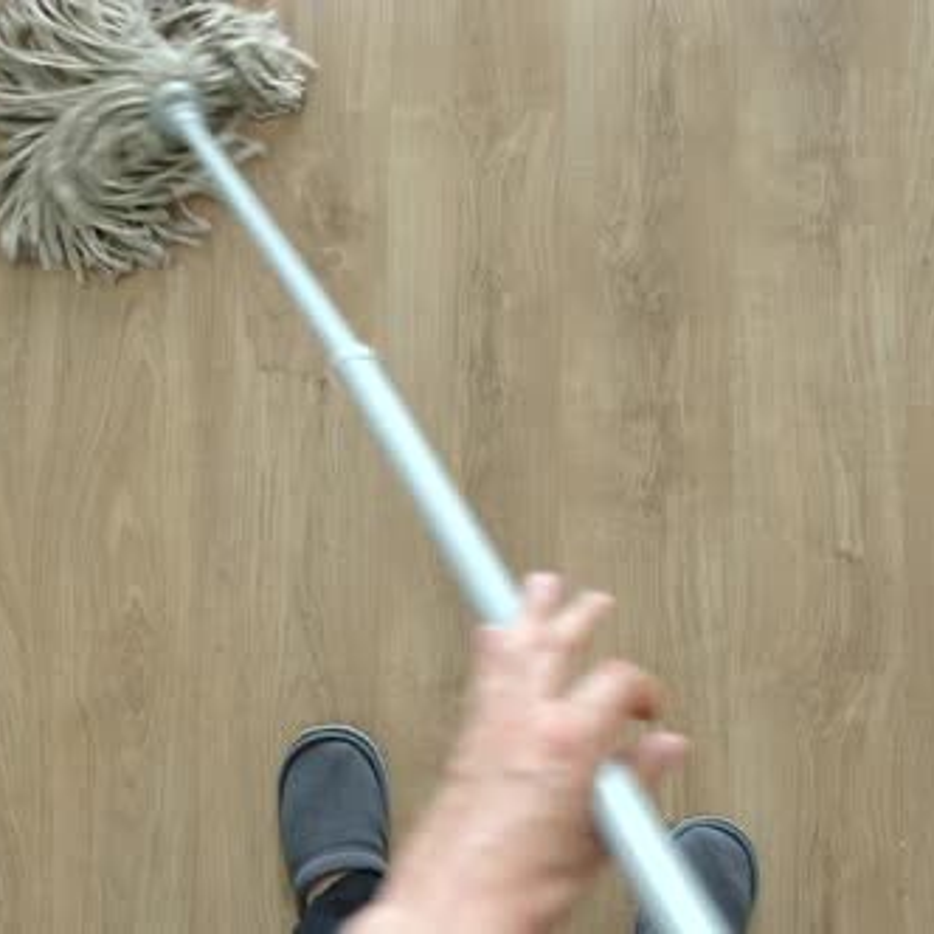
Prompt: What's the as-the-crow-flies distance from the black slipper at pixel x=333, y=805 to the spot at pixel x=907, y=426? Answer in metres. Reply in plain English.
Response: Approximately 0.70 metres.

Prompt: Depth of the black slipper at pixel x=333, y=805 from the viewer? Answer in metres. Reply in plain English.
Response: About 1.54 metres from the camera.

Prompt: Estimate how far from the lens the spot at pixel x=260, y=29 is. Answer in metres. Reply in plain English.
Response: 1.60 metres from the camera.

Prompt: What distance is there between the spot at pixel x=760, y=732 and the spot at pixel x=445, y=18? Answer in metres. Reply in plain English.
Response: Approximately 0.80 metres.

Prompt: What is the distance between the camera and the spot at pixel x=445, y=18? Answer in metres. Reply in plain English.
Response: The spot at pixel x=445, y=18 sits about 1.64 metres away.

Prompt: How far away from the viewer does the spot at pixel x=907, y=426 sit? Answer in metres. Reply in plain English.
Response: Around 1.63 metres.

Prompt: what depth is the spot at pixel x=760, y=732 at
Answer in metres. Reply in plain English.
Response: The camera is 1.60 metres from the spot at pixel x=760, y=732.

